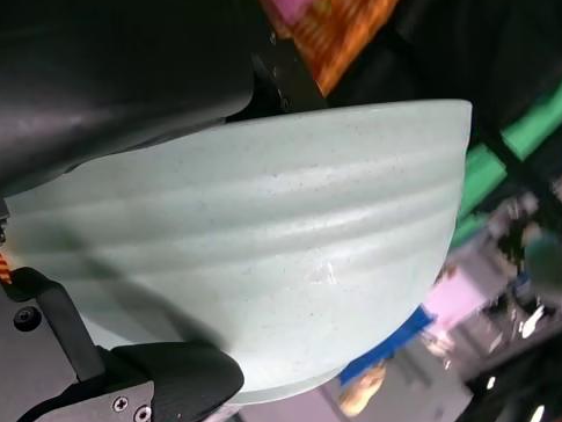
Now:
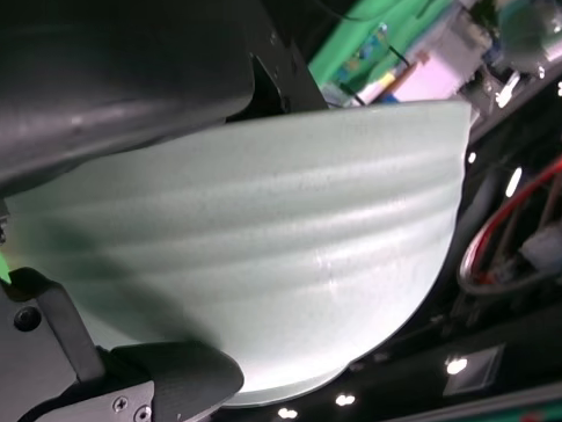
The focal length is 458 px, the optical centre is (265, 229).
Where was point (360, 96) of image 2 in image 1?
hidden
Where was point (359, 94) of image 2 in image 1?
hidden
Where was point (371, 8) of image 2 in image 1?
hidden
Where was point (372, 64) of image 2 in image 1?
hidden
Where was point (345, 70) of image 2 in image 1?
hidden
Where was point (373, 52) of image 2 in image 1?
hidden
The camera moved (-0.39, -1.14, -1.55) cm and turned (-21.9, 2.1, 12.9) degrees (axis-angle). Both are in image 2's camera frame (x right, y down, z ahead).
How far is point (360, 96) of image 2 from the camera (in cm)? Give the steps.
Match in image 1: hidden, so can't triangulate
Depth by eye: about 106.4 cm
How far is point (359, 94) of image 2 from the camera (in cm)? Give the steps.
Match in image 1: hidden, so can't triangulate
Depth by eye: about 104.9 cm
